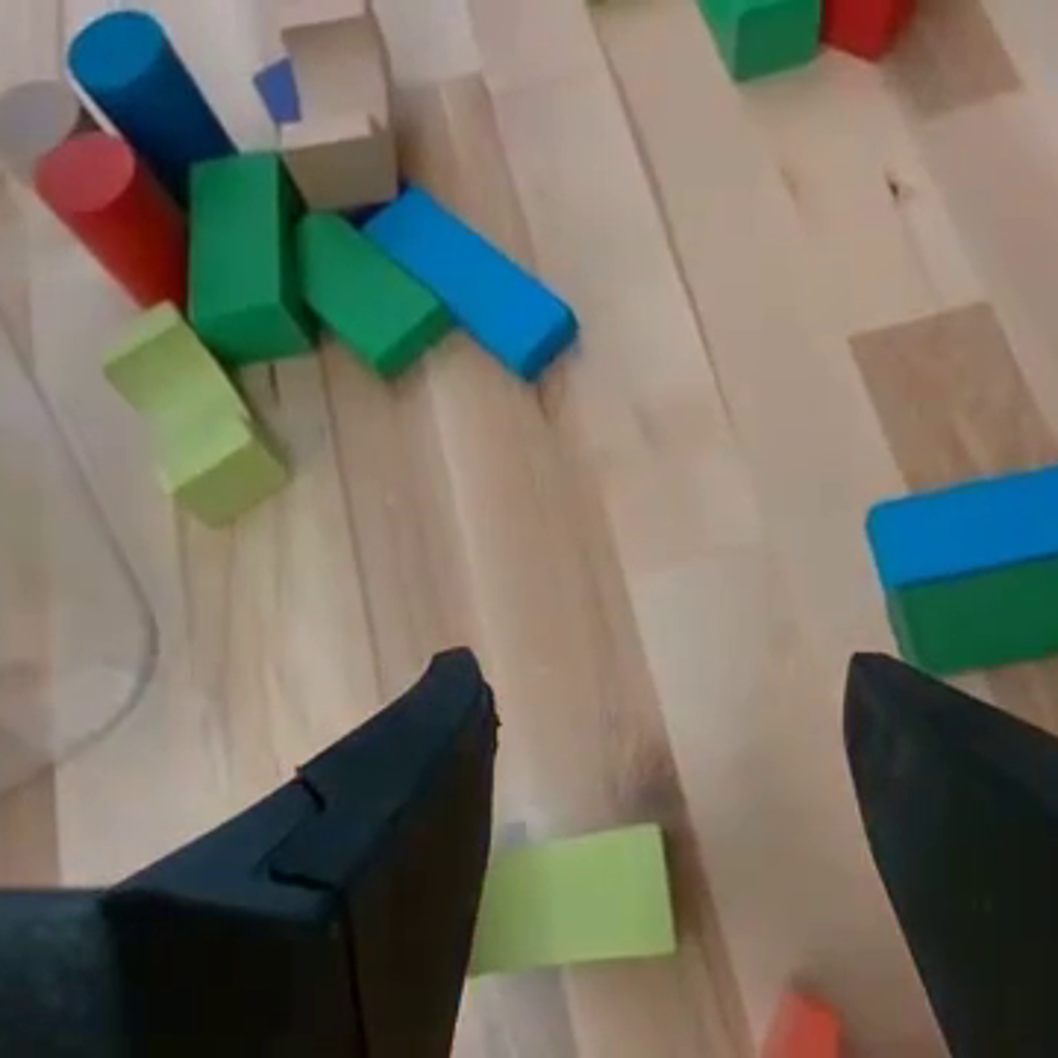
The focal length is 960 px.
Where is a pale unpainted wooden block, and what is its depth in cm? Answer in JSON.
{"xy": [342, 148], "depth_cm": 29.2}
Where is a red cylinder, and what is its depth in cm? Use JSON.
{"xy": [98, 189], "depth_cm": 27.2}
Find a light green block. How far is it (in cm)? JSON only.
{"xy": [577, 894], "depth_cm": 23.8}
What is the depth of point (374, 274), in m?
0.306
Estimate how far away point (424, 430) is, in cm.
30.3
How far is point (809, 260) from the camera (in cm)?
31.0
